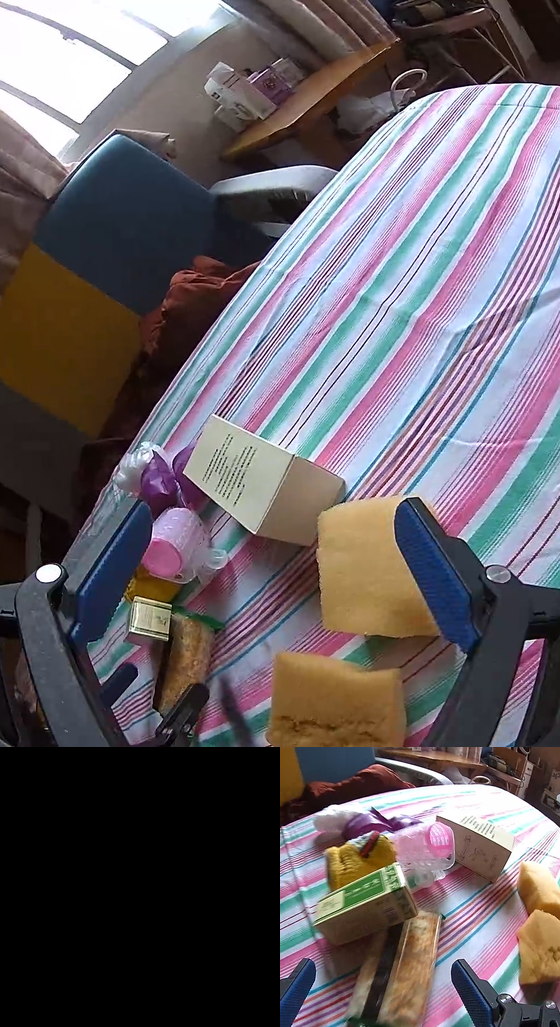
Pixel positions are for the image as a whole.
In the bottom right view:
(1) Need depth of the striped tabletop at (486, 800) from the camera.
Solution: 17 inches
(2) how about the green carton at (365, 905), is it farther than 6 inches from the camera
Solution: No
(3) the depth at the wrapped snack bar at (398, 972)?
Solution: 4 inches
(4) Depth reading at point (462, 1012)?
Solution: 4 inches
